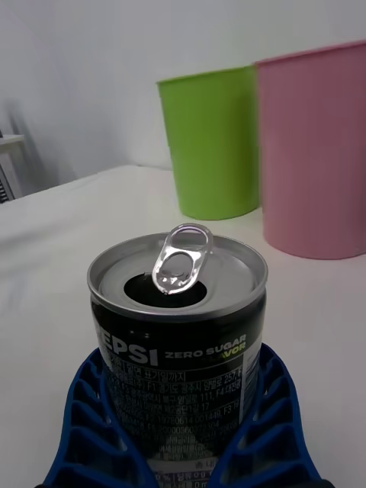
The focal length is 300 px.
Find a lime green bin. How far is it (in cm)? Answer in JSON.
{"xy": [211, 133], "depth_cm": 44.4}
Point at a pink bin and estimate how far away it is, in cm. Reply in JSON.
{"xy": [313, 123], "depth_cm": 29.5}
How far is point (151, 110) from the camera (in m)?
0.792
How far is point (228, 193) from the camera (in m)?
0.490
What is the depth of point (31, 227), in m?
0.621
